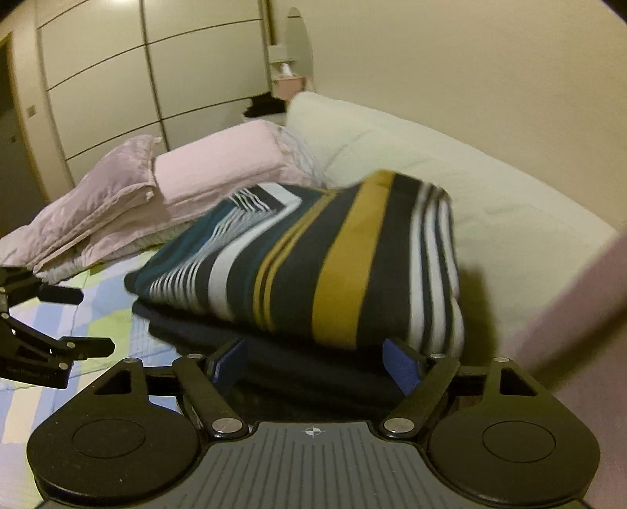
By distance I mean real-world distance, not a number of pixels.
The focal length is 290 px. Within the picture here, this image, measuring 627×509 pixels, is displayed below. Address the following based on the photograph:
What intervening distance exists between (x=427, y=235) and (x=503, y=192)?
0.807 feet

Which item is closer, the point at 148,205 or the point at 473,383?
the point at 473,383

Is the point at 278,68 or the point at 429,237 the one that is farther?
the point at 278,68

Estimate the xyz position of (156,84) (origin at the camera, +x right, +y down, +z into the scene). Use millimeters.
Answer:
(-1120, -1314, 1494)

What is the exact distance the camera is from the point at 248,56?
5.315 ft

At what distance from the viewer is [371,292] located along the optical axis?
187 mm

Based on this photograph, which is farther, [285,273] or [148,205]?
[148,205]

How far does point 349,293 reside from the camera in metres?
0.188

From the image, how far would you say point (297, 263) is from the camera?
0.208 metres

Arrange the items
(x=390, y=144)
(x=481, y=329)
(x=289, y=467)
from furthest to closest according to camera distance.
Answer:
(x=390, y=144) → (x=481, y=329) → (x=289, y=467)

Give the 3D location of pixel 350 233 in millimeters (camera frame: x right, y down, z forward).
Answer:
(27, -31, 232)

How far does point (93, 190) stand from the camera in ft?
2.227

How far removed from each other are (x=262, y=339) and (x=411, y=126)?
0.644 meters

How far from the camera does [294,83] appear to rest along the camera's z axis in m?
1.377

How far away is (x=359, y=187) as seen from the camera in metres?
0.300

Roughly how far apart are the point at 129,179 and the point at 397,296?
2.717 ft

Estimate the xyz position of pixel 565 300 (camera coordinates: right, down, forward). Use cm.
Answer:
(24.1, 2.8, 20.5)

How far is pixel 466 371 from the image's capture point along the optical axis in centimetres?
8.0

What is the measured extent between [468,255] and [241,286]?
1.056 feet

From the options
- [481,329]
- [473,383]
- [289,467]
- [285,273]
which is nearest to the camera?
[289,467]

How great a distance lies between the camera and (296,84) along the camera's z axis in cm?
137.9

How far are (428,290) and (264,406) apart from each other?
26.3 centimetres

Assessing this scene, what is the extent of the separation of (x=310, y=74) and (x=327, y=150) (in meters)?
0.845
